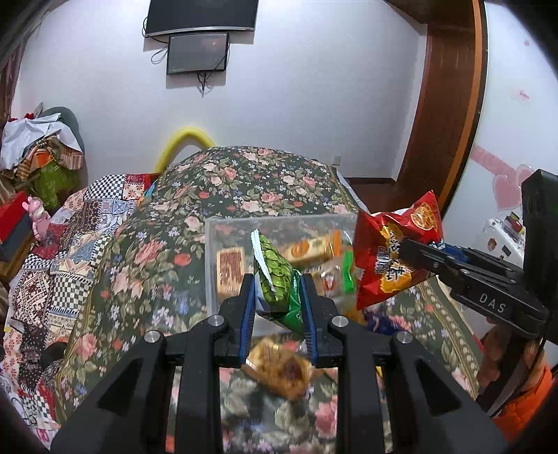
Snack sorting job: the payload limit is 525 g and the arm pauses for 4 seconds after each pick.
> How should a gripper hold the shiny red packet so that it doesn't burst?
Pinch it lightly by a flat edge or corner rather than squeezing its puffed middle.
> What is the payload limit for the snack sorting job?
525 g
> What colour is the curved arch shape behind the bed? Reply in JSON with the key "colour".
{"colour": "yellow"}
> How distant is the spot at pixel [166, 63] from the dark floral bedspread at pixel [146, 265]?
~1.324 meters.
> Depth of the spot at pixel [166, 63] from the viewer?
~0.907 meters.
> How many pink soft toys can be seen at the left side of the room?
There is one.
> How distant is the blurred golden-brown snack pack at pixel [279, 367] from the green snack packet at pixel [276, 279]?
~0.142 meters.
